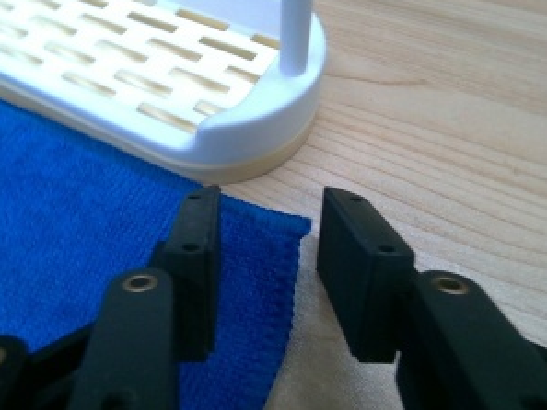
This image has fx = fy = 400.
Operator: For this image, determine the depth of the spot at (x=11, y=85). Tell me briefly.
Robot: 5.0 in or so.
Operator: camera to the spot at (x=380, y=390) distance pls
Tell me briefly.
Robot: 3.8 in from the camera.
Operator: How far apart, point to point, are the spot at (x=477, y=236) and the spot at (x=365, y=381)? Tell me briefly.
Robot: Roughly 2.1 in.
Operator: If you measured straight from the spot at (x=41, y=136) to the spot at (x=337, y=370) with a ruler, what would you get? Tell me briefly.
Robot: Looks like 4.5 in.
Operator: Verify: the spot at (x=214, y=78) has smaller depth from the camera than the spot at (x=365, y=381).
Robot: no
